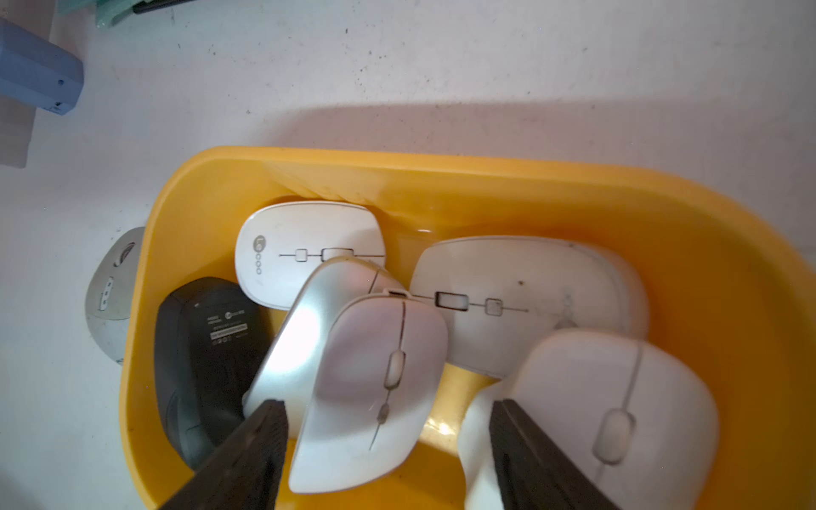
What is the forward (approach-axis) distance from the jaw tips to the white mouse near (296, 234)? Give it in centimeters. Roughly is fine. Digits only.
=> 9
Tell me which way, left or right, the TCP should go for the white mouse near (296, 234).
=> left
